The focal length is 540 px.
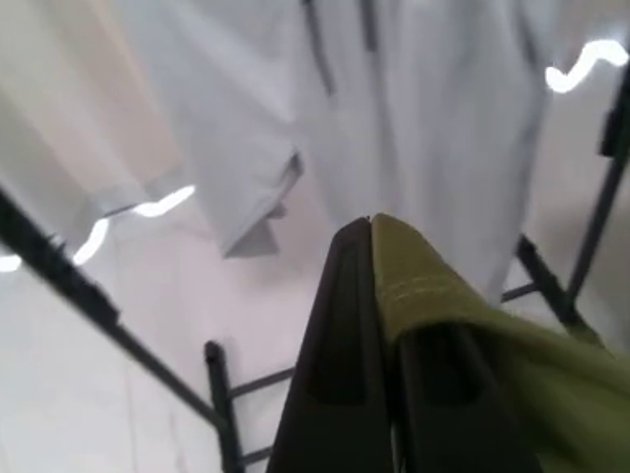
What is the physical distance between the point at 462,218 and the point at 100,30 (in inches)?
34.50

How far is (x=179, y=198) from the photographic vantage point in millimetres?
1454

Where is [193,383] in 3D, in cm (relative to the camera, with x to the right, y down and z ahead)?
(-25.7, 31.5, 114.2)

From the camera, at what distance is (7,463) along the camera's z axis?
1107mm

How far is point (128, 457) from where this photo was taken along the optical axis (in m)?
1.067

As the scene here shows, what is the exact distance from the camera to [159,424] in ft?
3.596

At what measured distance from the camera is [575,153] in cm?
132.4

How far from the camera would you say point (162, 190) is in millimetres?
1431

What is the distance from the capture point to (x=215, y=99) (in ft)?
2.000

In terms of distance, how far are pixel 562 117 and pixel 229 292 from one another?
0.966 meters

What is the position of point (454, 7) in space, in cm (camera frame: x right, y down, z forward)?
(9.3, -15.3, 35.8)

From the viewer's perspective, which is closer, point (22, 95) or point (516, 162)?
point (516, 162)

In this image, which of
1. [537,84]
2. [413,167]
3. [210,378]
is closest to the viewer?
[537,84]

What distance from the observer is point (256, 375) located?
1.125 metres

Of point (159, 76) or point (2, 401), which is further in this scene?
point (2, 401)

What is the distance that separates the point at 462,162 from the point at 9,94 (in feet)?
3.424

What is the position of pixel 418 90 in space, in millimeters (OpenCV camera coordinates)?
(81, -114, 419)

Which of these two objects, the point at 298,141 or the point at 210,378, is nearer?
the point at 298,141

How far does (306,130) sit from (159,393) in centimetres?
79.7

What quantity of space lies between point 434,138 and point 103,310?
47.9 cm

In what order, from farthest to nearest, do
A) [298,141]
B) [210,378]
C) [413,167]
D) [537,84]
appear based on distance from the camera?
[210,378] > [298,141] > [413,167] > [537,84]

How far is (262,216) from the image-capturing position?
2.482 feet

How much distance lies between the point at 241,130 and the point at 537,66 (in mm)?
354
